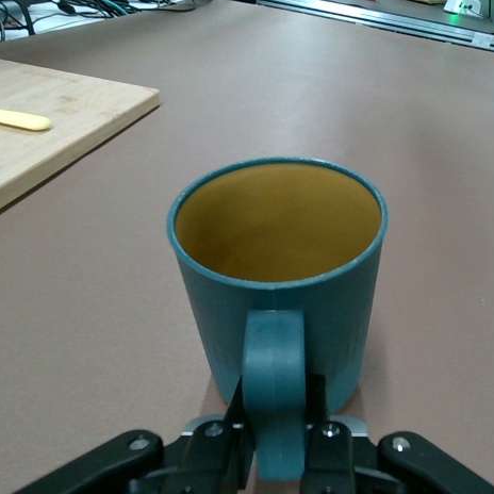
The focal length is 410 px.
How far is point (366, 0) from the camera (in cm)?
214.7
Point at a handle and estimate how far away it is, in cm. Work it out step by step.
Position in the image: (275, 400)
Endpoints: (243, 396), (305, 394)
Apparent size = √((305 - 243)² + (396 - 394)²) = 62 px
True size ≈ 1.7 cm
Depth = focal length × true size / apparent size = 410 × 1.7 / 62 = 11.2 cm
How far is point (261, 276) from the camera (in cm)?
19.6
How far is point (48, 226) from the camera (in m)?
0.28
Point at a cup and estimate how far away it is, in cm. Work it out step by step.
Position in the image: (277, 237)
Endpoints: (257, 159), (336, 407)
Apparent size = √((336 - 257)² + (407 - 159)²) = 260 px
True size ≈ 11.4 cm
Depth = focal length × true size / apparent size = 410 × 11.4 / 260 = 18.0 cm
